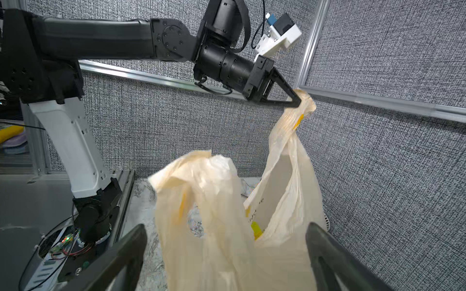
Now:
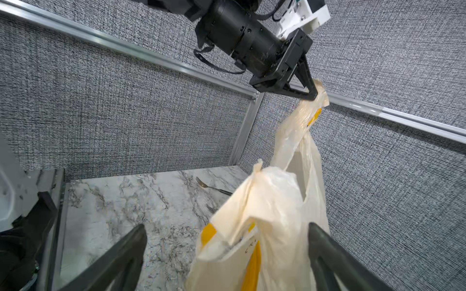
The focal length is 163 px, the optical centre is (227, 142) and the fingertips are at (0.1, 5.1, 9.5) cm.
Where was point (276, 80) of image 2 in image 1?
[247, 97]
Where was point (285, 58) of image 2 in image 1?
[249, 80]
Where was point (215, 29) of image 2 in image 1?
[203, 67]
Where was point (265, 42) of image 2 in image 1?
[239, 69]
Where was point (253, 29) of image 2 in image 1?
[228, 62]
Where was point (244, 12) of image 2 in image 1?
[222, 50]
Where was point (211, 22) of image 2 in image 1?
[199, 63]
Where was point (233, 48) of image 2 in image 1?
[218, 77]
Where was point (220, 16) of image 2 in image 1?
[205, 57]
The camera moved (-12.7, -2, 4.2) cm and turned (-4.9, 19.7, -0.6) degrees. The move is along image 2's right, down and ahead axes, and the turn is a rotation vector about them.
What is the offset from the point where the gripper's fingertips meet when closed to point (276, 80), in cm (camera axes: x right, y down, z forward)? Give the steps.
Same point in image 1: (247, 97)
Lens distortion: small
With the camera's turn undone = (247, 97) rotated by (4.9, -19.7, 0.6) degrees = (191, 80)
Parallax in x = 191 - 276 = -85 px
Pixels from centre = 191 - 227 = -36 px
Depth = (focal length * move right - pixels from centre * move ahead) / parallax = (163 * (-12.7) - (-36) * 4.2) / (-85) = (-2070.1 - (-151.2)) / (-85) = -1918.9 / (-85) = 22.6 cm
Right of the camera ~ 6.9 cm
Down from the camera ~ -8.0 cm
From the fingertips = (right, down, depth) - fingertips = (6.9, -8.0, 22.6) - (0.1, 5.1, 9.5) = (6.8, -13.1, 13.1) cm
Would closing now pinch that exact spot? no
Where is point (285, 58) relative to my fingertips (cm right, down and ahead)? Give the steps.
Same point in image 1: (249, 80)
Lens distortion: small
With the camera's turn undone = (249, 80) rotated by (4.9, -19.7, 0.6) degrees = (193, 62)
Parallax in x = 193 - 285 = -92 px
Pixels from centre = 193 - 227 = -34 px
Depth = (focal length * move right - pixels from centre * move ahead) / parallax = (163 * (-12.7) - (-34) * 4.2) / (-92) = (-2070.1 - (-142.8)) / (-92) = -1927.3 / (-92) = 20.9 cm
Right of the camera ~ 7.4 cm
Down from the camera ~ -10.0 cm
From the fingertips = (right, down, depth) - fingertips = (7.4, -10.0, 20.9) - (0.1, 5.1, 9.5) = (7.3, -15.1, 11.4) cm
Would closing now pinch that exact spot? no
